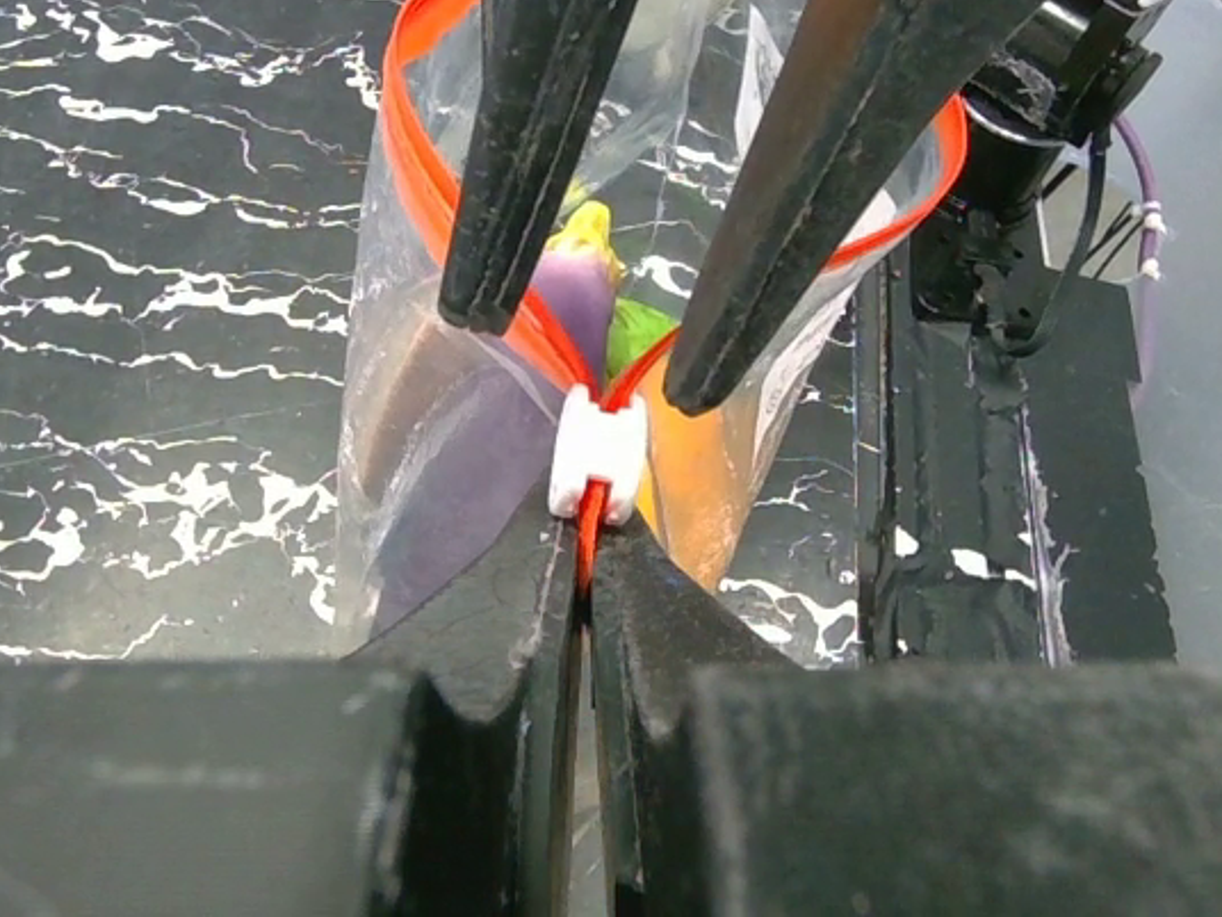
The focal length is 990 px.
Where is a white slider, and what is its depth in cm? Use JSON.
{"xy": [596, 459], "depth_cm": 11.3}
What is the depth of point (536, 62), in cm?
8.9
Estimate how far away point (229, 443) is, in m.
0.413
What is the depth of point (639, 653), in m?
0.083
